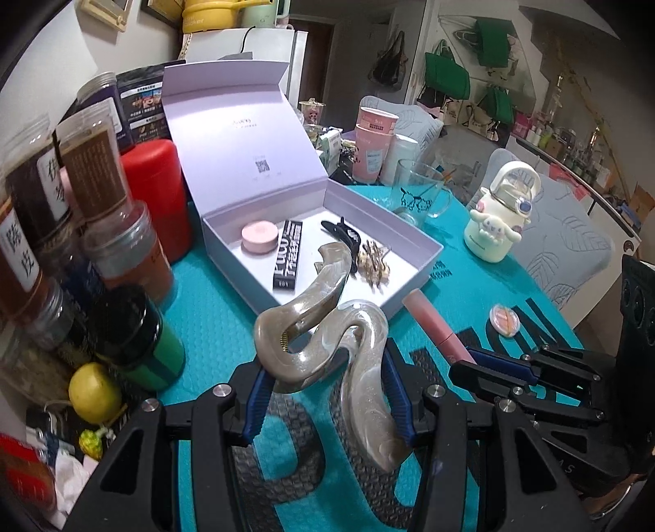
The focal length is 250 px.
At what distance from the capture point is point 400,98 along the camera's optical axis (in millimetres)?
1726

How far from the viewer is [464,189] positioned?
1882mm

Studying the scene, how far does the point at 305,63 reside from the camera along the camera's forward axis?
8.979 ft

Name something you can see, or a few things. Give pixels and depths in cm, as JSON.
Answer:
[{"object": "lavender gift box", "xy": [414, 262], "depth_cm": 34.8}]

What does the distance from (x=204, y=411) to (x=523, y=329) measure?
41.9cm

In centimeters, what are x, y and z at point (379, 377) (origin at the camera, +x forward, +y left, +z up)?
(9.7, -2.2, -4.2)

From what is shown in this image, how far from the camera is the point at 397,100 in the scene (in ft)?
5.817

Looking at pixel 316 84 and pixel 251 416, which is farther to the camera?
pixel 316 84

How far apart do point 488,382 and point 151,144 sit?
1.299ft

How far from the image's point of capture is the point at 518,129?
1.138m

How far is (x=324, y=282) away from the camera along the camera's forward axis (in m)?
0.128

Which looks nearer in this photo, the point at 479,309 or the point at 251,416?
the point at 251,416

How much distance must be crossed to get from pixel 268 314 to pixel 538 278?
62.4cm

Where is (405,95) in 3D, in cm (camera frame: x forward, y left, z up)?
(155.5, -63.6, 145.5)

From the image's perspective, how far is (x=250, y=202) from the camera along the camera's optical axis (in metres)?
0.313

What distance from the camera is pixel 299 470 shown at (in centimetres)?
15.7

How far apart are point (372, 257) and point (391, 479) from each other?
9.85 inches

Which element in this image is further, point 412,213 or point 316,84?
point 316,84
